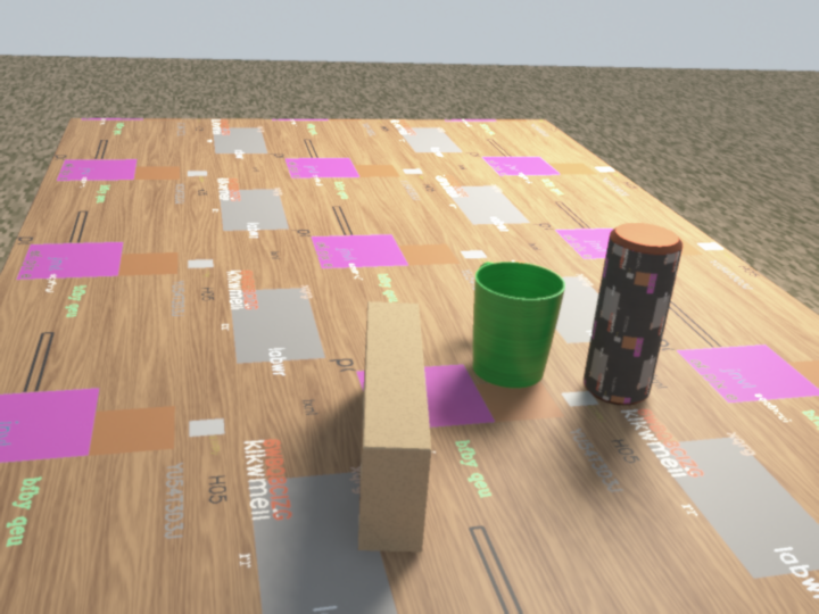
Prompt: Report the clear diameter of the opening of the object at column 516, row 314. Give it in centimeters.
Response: 7

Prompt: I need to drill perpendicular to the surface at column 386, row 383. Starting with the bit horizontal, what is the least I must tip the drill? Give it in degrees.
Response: 90

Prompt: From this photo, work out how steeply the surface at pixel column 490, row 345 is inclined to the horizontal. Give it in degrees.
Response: 85

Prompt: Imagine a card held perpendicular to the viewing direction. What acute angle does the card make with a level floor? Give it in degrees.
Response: 63

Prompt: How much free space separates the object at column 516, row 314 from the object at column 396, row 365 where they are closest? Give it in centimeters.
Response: 5

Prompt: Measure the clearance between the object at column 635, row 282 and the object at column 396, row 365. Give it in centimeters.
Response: 14

